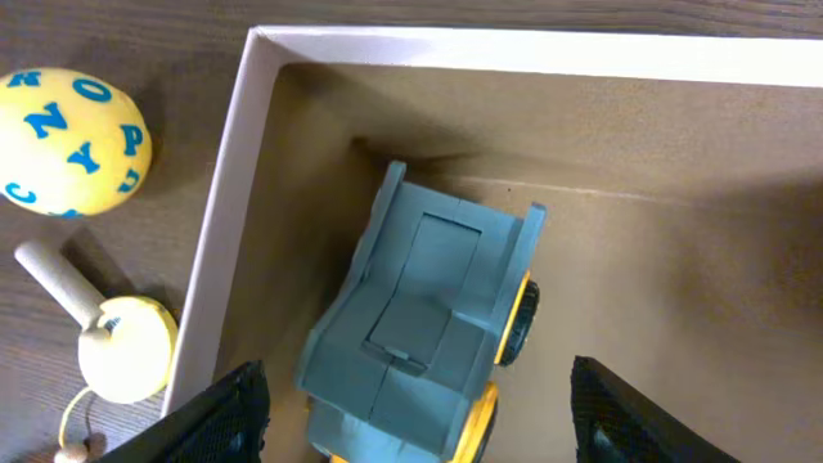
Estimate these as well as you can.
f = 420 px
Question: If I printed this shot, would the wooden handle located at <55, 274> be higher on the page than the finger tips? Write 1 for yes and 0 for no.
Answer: 1

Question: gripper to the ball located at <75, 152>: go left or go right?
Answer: Left

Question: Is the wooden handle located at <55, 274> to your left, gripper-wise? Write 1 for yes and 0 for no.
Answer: 1

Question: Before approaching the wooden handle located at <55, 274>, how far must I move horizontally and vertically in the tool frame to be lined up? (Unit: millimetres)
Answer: Left 177 mm, down 35 mm

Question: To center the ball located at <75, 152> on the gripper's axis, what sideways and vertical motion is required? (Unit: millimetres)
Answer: Left 140 mm, up 29 mm

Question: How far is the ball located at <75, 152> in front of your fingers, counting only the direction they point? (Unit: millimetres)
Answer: 99 mm

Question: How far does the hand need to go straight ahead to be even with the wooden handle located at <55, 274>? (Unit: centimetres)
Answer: 10.6 cm

